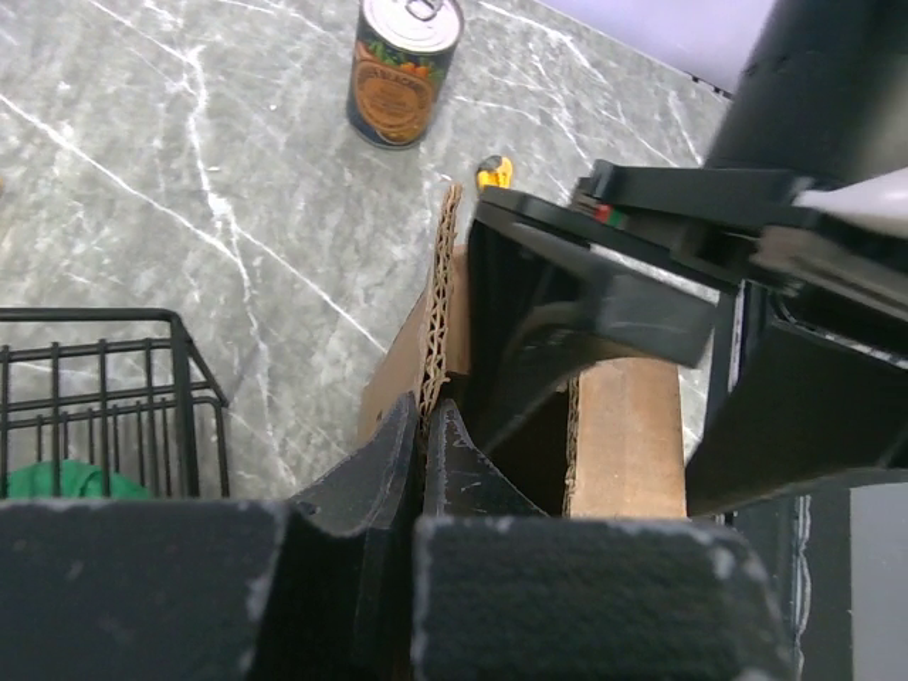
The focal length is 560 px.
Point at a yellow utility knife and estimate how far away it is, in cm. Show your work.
Pixel: (493, 173)
Opposite edges: (476, 174), (513, 170)
Size in pixels = √((513 − 476)² + (174 − 170)²) = 37 px
Actual size ≈ 3.4 cm
Distance from the camera = focal length × actual size ÷ size in pixels = 560 × 3.4 ÷ 37 = 51.5 cm
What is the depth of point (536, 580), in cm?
3.1
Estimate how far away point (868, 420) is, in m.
0.15
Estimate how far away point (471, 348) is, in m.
0.17
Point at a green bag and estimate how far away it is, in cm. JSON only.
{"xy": [80, 478], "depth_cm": 22.6}
